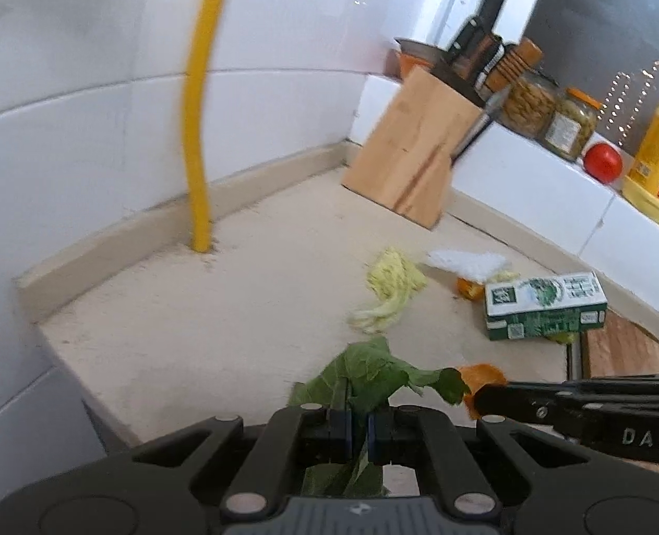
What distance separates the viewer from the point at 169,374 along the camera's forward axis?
259 millimetres

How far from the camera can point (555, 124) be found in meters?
0.519

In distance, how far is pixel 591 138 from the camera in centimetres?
53.8

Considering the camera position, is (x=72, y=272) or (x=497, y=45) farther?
(x=497, y=45)

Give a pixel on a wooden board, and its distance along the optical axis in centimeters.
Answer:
(628,348), 40.0 centimeters

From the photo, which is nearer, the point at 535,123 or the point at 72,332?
the point at 72,332

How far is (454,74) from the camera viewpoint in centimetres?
44.5

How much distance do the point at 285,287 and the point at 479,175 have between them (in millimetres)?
391

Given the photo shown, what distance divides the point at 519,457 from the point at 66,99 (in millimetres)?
312

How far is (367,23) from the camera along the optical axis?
501 mm

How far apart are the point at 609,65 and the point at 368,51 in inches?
17.36

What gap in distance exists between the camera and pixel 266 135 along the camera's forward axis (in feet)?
1.516

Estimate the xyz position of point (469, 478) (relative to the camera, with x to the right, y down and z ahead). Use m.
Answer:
(0.025, 0.038, 0.060)

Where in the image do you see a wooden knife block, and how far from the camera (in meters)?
(409,145), 0.512 meters

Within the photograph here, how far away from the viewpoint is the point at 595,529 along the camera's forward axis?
4.0cm

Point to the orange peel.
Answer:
(484, 377)

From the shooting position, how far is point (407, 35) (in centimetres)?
63.0

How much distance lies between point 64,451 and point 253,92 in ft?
1.536

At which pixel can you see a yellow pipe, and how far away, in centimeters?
(194, 145), 33.1 centimeters

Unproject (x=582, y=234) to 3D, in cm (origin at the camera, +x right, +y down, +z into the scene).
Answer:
(40.4, -6.1, 53.2)

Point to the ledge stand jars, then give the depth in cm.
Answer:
(546,111), 51.8 cm

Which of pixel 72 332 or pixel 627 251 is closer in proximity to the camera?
pixel 72 332

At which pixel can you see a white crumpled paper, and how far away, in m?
(466, 262), 0.399 m
